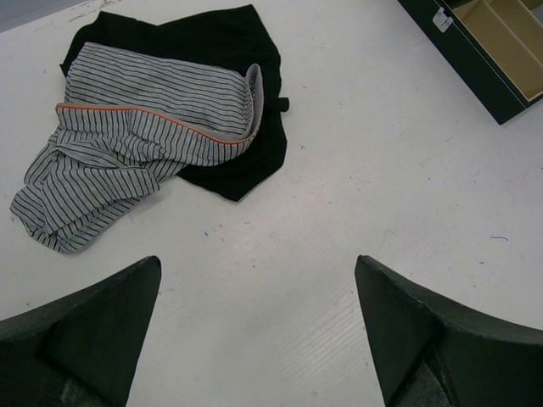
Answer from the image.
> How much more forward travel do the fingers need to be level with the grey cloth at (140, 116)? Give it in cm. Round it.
23
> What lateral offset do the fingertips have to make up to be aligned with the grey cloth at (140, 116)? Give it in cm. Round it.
14 left
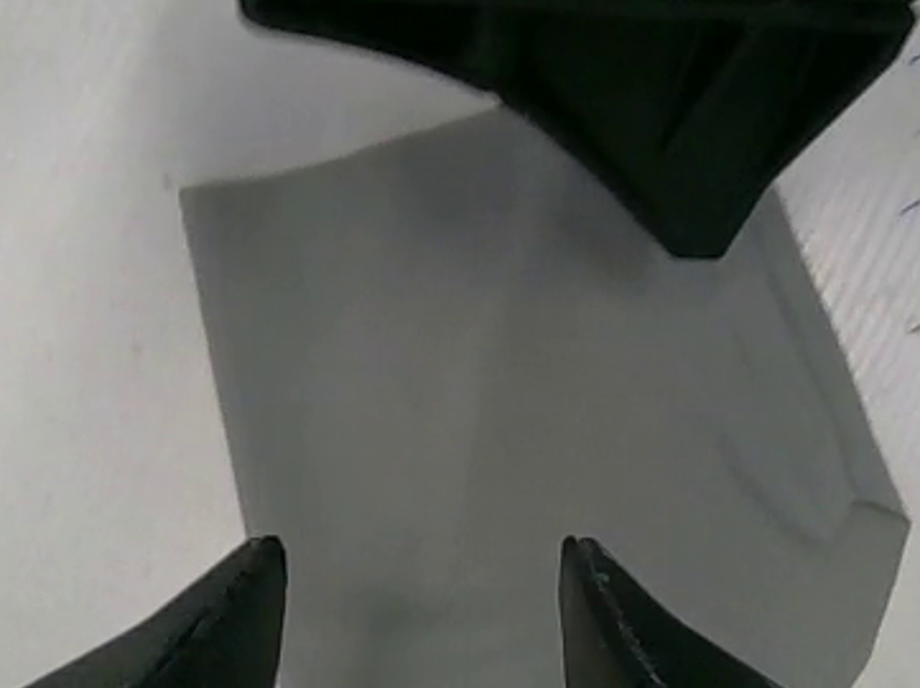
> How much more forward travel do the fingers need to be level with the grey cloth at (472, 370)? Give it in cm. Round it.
9
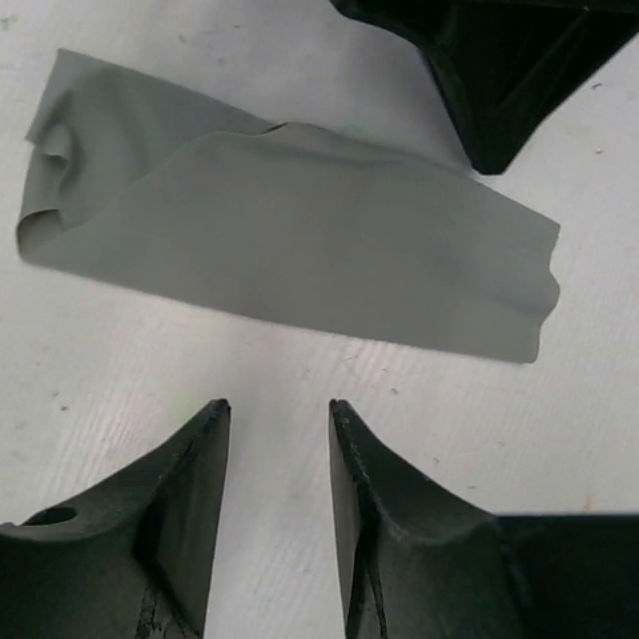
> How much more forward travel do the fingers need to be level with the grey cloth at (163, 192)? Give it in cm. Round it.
11
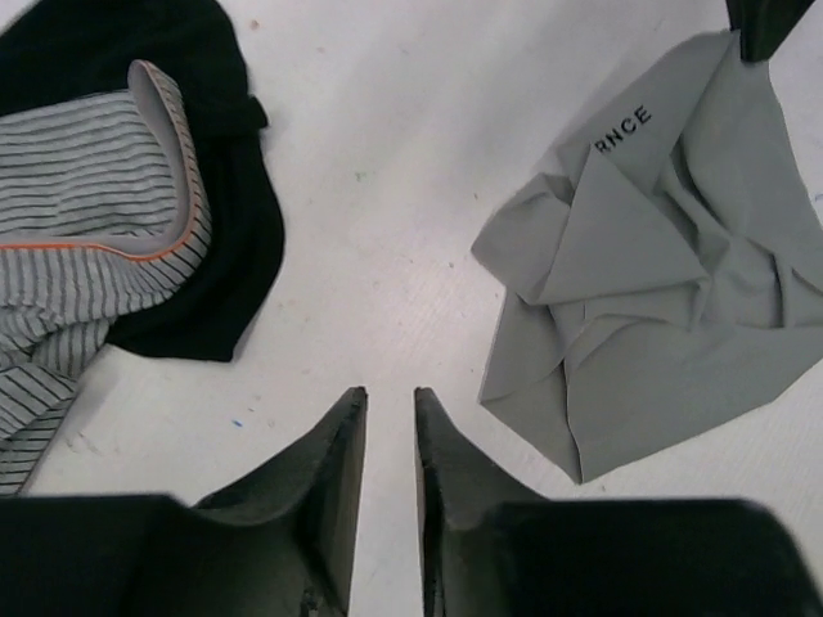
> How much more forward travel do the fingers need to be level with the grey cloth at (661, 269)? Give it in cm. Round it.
12
